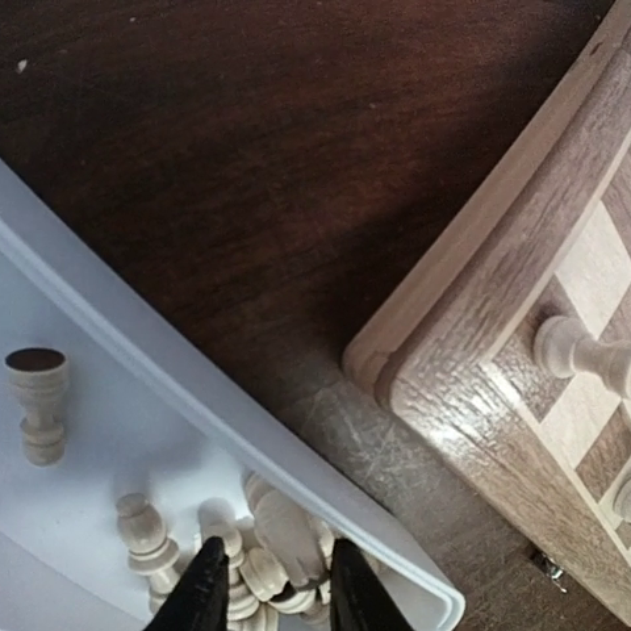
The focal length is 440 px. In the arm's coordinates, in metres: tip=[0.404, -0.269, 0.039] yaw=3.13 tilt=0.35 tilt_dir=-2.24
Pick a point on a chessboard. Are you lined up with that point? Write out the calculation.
Chessboard: at (572, 230)
Spot straight below the gripper: (265, 514)
Error right in the picture ~ 0.081 m
Error up in the picture ~ 0.078 m
Picture right, in the arm's axes = (cos(yaw), sin(yaw)) = (cos(3.13), sin(3.13)) = (-1.000, 0.012)
Picture up, in the arm's axes = (-sin(yaw), cos(yaw)) = (-0.012, -1.000)
Move = error right * picture right + error up * picture up = 0.081 * (-1.000, 0.012) + 0.078 * (-0.012, -1.000) = (-0.082, -0.077) m
Target = tip + move = (0.404, -0.269) + (-0.082, -0.077) = (0.322, -0.346) m
Distance to move = sqrt((-0.082)**2 + (-0.077)**2) = 0.112 m
Lined up (within 0.02 m)? 0.112 >= 0.02, so no
